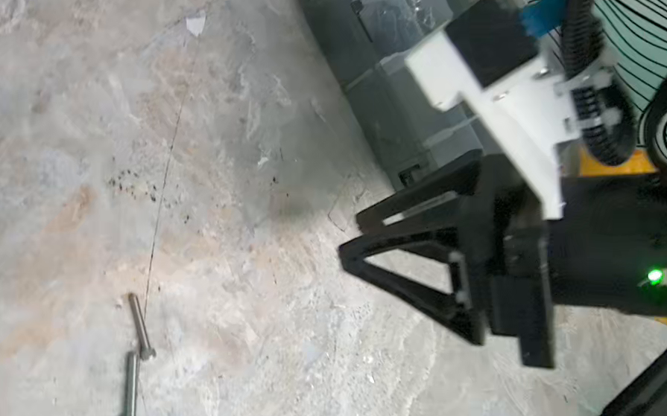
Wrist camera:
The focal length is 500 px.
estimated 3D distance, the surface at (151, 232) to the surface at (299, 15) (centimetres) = 25
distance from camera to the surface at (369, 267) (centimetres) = 29
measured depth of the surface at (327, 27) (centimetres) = 44
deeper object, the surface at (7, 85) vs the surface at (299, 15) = surface at (299, 15)
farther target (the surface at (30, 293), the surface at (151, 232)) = surface at (151, 232)
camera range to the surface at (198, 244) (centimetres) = 32
